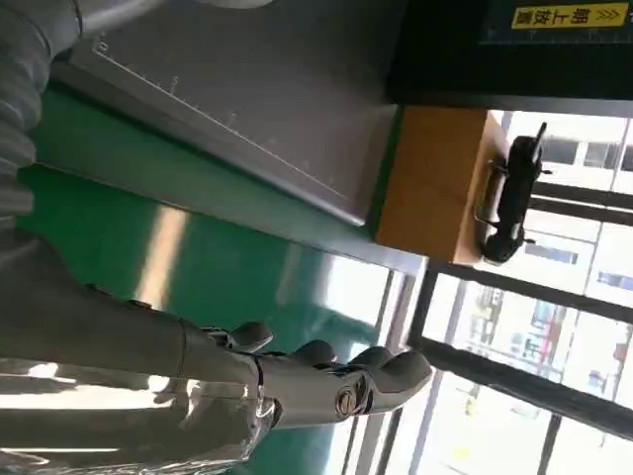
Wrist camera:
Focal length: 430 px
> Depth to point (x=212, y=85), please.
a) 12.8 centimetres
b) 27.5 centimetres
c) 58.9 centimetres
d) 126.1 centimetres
b)
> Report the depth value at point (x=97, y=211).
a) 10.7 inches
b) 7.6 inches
a)
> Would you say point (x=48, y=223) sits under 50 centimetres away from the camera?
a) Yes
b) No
a)
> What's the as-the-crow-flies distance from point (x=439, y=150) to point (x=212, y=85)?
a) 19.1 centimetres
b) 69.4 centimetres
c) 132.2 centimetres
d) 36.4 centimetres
d)
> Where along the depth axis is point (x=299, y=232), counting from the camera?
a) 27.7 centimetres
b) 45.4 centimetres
b)
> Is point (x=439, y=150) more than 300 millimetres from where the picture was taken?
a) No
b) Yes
b)
